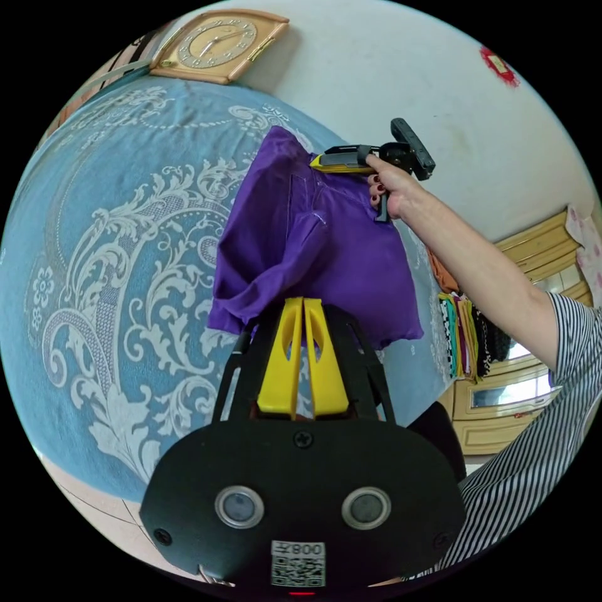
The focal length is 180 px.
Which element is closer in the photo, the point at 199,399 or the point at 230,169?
the point at 199,399

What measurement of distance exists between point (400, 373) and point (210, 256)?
0.477 metres

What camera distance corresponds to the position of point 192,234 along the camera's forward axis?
0.654ft

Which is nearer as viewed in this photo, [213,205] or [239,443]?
[239,443]

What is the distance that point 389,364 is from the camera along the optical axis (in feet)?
1.209

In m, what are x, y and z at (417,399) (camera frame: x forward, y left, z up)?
(0.431, -0.354, -0.287)

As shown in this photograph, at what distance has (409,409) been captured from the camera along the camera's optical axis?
15.36 inches

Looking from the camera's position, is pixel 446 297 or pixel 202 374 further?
pixel 446 297

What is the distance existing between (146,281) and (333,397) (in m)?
0.222

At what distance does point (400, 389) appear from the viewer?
0.379 metres

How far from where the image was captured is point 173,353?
0.510ft

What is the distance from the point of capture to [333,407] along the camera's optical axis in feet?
0.205

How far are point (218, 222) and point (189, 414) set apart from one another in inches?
9.98

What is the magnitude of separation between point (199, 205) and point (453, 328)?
1.179m

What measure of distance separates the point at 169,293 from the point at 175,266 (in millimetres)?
36

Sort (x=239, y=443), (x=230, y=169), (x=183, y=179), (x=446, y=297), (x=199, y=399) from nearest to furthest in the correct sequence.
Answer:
(x=239, y=443), (x=199, y=399), (x=183, y=179), (x=230, y=169), (x=446, y=297)

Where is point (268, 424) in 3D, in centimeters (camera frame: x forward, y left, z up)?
(5.1, 1.2, -4.0)

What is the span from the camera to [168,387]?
0.465 ft

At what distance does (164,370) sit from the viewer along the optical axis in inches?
5.68

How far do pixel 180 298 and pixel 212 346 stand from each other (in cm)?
6.7

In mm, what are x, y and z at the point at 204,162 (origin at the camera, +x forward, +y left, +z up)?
(230, 184, 269)

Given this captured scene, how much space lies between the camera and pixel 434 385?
538 millimetres

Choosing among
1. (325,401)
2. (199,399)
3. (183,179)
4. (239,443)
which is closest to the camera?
(239,443)
